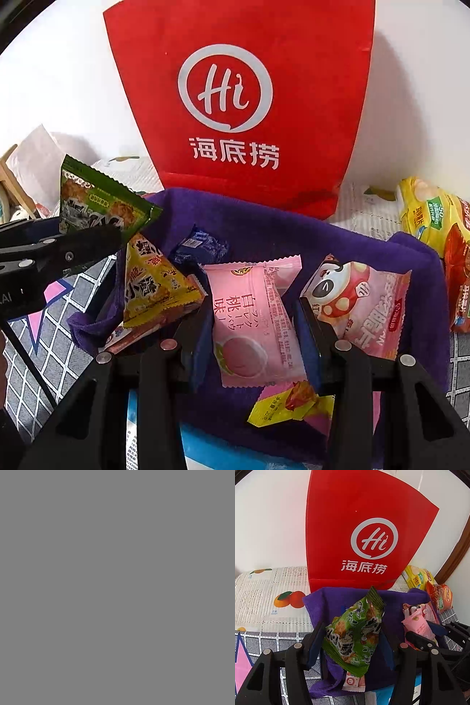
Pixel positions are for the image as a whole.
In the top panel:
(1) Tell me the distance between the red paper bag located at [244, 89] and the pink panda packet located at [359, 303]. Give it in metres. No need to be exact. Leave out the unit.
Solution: 0.18
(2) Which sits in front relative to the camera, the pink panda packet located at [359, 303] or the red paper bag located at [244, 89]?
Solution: pink panda packet
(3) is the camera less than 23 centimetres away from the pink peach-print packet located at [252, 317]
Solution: yes
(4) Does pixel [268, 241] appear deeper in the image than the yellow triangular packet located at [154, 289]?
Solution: yes
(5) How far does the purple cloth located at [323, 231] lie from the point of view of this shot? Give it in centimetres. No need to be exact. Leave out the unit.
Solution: 21
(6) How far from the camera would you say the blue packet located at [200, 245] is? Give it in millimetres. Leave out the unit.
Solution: 225
